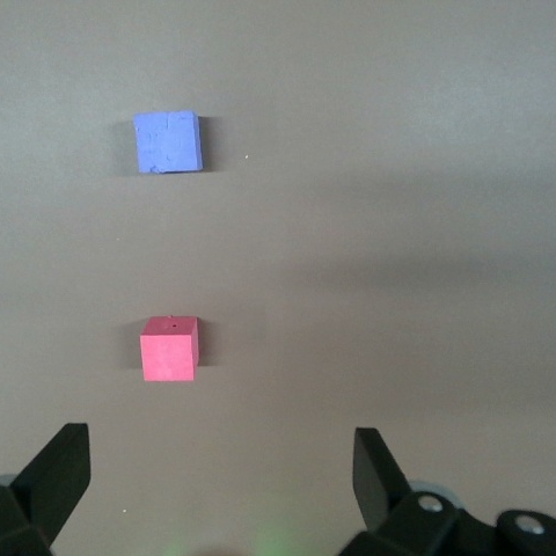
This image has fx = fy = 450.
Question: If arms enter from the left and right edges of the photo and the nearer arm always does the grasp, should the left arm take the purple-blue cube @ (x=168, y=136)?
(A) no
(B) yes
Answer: B

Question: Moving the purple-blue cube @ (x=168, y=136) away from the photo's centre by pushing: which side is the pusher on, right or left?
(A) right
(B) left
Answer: A

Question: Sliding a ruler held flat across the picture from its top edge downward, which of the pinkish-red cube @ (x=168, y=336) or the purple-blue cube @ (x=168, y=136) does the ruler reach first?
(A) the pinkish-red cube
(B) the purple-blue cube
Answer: B

